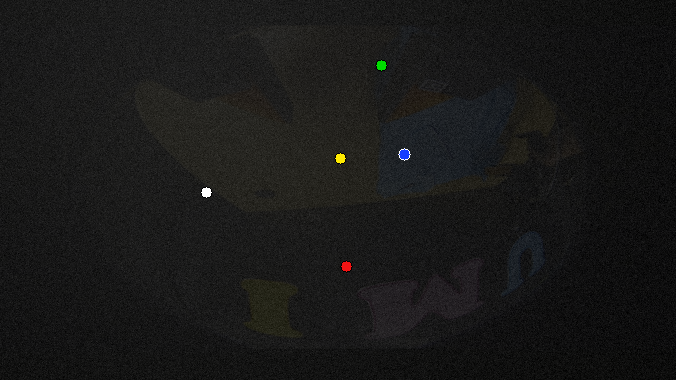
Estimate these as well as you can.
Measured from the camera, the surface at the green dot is 14 cm away.
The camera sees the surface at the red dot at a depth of 36 cm.
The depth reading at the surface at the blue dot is 31 cm.
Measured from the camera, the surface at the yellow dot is 31 cm away.
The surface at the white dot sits 48 cm from the camera.
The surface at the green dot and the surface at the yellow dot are 21 cm apart.
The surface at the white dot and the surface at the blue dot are 72 cm apart.
